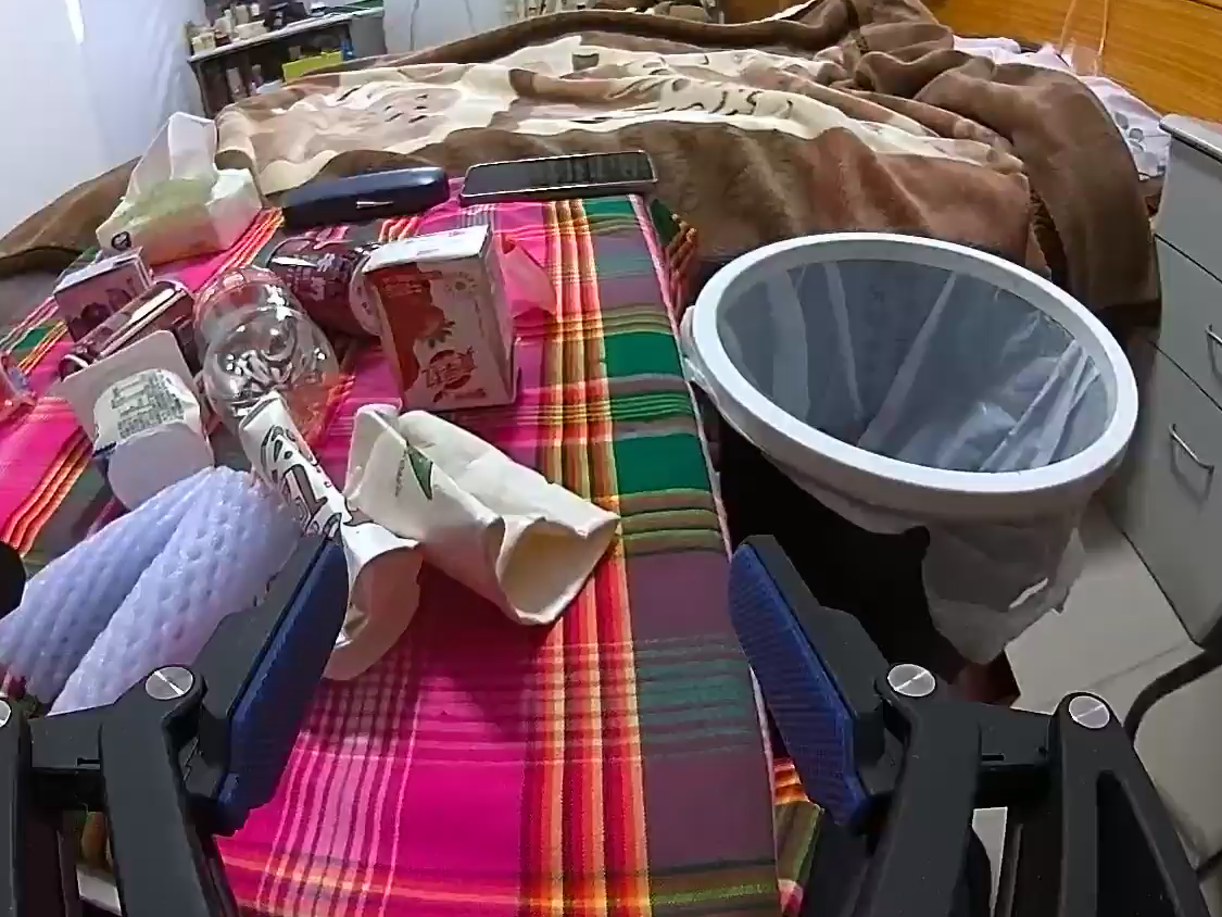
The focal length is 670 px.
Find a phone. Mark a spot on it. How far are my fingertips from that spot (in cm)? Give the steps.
Where the fingertips would meet: at (535, 564), depth ≈ 12.9 cm
Phone: at (568, 176), depth ≈ 52.8 cm
Ahead = object depth - fingertip depth = 52.8 - 12.9 = 39.9 cm
Right of the fingertips ≈ 3.0 cm
Down from the fingertips ≈ -20.2 cm
Straight-line distance = √(ahead² + right² + down²) = √(39.9² + 3.0² + (-20.2)²) = 44.8 cm
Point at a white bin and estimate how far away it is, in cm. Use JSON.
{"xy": [918, 381], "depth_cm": 39.8}
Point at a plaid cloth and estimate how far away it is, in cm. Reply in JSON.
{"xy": [568, 793], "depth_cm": 14.8}
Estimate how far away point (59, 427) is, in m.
0.33
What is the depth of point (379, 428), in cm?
21.3
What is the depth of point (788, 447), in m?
0.24
